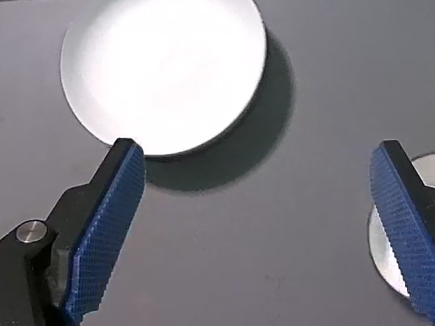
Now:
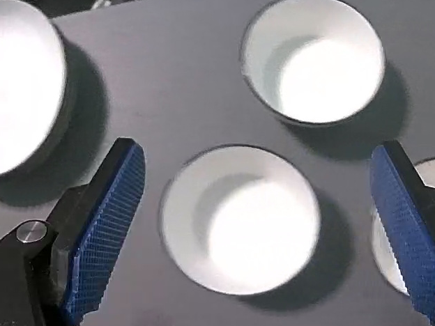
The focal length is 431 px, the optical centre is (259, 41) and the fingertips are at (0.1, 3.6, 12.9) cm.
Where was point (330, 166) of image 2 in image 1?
out of view
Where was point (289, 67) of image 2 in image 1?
out of view
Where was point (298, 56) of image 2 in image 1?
out of view
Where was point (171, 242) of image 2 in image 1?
[372, 243]
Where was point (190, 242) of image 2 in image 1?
[380, 243]
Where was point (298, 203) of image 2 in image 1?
out of view
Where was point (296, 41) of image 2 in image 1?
out of view
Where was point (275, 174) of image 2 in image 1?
out of view
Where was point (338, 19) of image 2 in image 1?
out of view
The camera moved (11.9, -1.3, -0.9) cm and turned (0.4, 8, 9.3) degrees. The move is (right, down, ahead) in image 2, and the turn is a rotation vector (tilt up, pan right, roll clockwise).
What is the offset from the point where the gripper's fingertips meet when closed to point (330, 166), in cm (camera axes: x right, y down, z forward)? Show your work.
In image 1: out of view, so can't triangulate
Depth: about 33.6 cm
Right of the camera: about 5.8 cm
Down from the camera: about 10.2 cm
From the fingertips = (right, down, depth) - fingertips = (5.8, 10.2, 33.6) - (0.1, 3.6, 12.9) = (5.7, 6.6, 20.7) cm
Between the fingers? no
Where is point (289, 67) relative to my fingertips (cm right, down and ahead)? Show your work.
In image 1: out of view, so can't triangulate
Depth: about 35.2 cm
Right of the camera = (x - centre x) * depth / focal length = (289 - 259) * 35.2 / 431 = 2.5 cm
Down from the camera = (y - centre y) * depth / focal length = (67 - 41) * 35.2 / 431 = 2.1 cm
From the fingertips = (right, down, depth) - fingertips = (2.5, 2.1, 35.2) - (0.1, 3.6, 12.9) = (2.4, -1.5, 22.3) cm
Between the fingers? no
